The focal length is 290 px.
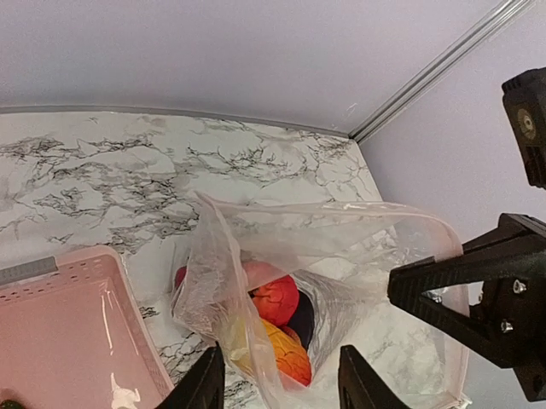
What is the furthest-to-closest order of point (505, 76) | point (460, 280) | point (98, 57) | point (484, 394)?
point (484, 394), point (505, 76), point (98, 57), point (460, 280)

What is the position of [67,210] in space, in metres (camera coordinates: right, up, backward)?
(-0.273, 0.000, -0.305)

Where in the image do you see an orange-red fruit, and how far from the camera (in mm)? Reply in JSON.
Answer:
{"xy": [288, 362], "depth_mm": 208}

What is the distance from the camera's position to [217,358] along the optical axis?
0.279 feet

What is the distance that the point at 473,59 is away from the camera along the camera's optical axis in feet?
1.604

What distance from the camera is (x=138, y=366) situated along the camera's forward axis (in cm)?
27.1

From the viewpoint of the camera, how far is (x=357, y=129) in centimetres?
74.6

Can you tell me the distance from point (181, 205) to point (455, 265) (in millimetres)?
363

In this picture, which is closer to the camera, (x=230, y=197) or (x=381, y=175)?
(x=230, y=197)

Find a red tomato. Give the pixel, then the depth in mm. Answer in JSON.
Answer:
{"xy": [274, 298], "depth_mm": 233}

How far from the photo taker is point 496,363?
101 millimetres

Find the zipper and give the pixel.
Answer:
[358,207]

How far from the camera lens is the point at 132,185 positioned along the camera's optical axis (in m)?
0.371

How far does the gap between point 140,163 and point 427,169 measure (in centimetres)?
60.1

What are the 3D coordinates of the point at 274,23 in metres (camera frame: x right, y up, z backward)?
(-0.006, 0.290, -0.384)

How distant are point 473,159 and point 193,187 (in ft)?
1.859

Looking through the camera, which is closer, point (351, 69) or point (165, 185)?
point (165, 185)

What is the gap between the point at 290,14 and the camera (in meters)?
0.374

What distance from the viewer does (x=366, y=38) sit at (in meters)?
0.456

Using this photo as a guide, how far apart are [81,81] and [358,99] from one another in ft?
1.886
